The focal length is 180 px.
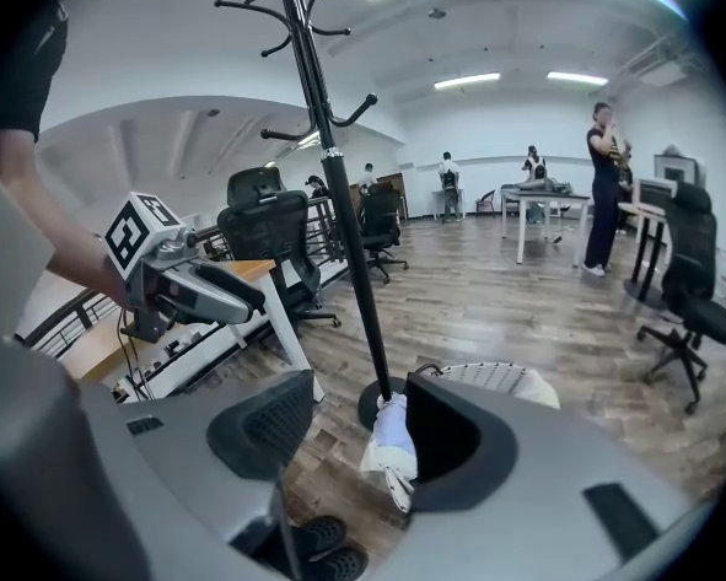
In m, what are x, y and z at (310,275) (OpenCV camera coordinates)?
(-0.354, -0.098, 1.212)

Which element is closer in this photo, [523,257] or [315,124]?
[315,124]

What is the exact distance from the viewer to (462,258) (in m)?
2.08

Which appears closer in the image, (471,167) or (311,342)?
(311,342)

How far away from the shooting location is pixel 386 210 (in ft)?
6.80

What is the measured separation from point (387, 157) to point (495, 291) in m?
4.77

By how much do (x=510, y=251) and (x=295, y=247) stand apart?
2.48 m

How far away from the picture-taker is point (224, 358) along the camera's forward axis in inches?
50.07

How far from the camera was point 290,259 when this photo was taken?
1.04m

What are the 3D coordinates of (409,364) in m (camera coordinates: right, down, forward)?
(0.262, 0.414, 0.988)

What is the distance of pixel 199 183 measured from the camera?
4136mm

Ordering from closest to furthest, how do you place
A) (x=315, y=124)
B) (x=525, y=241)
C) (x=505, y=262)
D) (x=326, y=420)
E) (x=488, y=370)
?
(x=315, y=124)
(x=488, y=370)
(x=326, y=420)
(x=505, y=262)
(x=525, y=241)

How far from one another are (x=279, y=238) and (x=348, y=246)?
2.343 feet

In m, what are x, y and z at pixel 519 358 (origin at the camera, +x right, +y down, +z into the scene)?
(0.849, 0.372, 0.809)

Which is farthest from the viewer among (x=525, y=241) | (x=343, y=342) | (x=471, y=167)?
(x=471, y=167)

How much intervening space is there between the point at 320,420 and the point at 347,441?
0.579ft

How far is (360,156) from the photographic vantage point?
4.70m

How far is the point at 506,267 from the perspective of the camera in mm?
1668

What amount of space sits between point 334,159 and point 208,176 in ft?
23.32

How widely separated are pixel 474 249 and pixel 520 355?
1.80m

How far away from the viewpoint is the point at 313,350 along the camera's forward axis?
48.83 inches

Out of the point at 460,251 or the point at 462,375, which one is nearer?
the point at 462,375

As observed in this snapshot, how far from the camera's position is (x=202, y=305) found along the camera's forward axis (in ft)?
0.49
